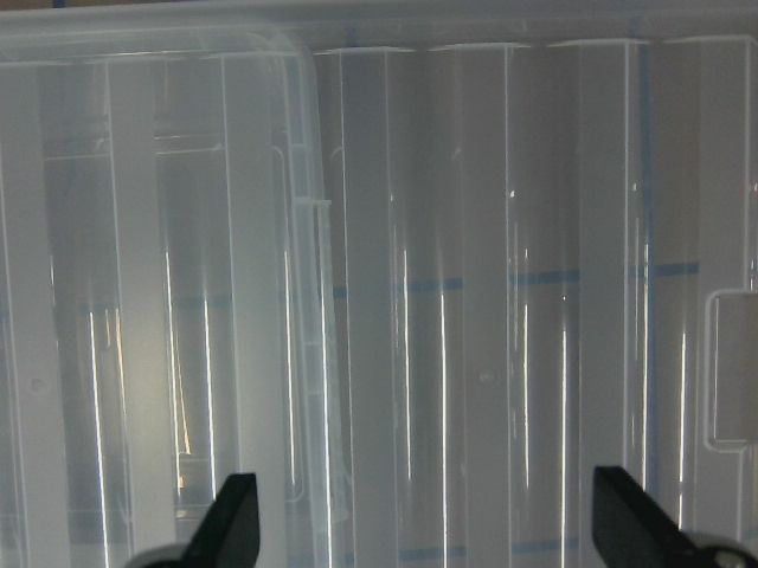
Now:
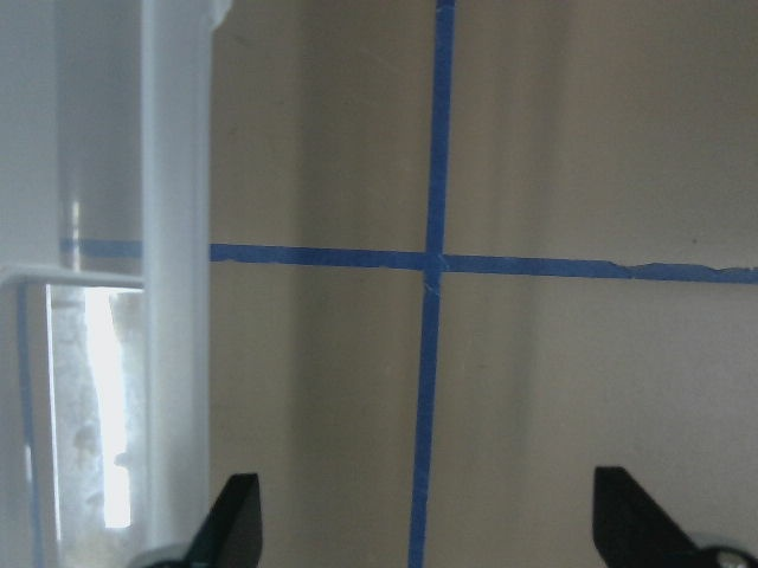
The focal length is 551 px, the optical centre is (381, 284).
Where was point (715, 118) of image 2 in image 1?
out of view
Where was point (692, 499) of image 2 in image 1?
out of view
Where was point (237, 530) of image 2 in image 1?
on the gripper
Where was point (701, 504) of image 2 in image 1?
out of view
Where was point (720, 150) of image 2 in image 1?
out of view
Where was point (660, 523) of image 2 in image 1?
on the gripper
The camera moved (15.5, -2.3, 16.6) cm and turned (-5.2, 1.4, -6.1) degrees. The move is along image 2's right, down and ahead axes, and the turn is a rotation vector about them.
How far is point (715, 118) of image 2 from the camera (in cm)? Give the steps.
Same point in image 1: out of view, so can't triangulate
Depth ≈ 30.4 cm
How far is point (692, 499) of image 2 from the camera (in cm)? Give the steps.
Same point in image 1: out of view, so can't triangulate
Depth ≈ 34.1 cm
